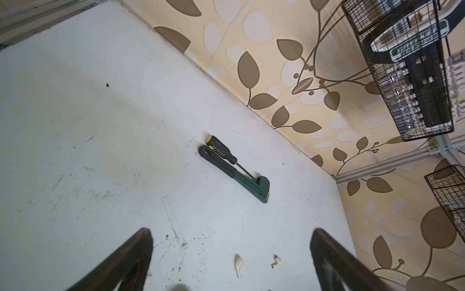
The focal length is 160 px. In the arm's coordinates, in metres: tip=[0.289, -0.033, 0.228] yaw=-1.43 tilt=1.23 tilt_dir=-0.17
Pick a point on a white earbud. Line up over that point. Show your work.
White earbud: at (239, 263)
Where the gripper would land: (133, 259)
Error right in the picture ≈ 0.187 m
Error up in the picture ≈ 0.001 m
Picture right, in the arm's axes = (cos(yaw), sin(yaw)) = (cos(-1.43), sin(-1.43)) = (0.140, -0.990)
Picture up, in the arm's axes = (-sin(yaw), cos(yaw)) = (0.990, 0.140)
Move = error right × picture right + error up × picture up = 0.187 × (0.140, -0.990) + 0.001 × (0.990, 0.140) = (0.027, -0.185) m
Target = tip + move = (0.289, -0.033) + (0.027, -0.185) = (0.316, -0.218) m
Distance to move = √(0.027² + (-0.185)²) = 0.187 m
Lined up already (within 0.02 m)? 0.187 ≥ 0.02, so no
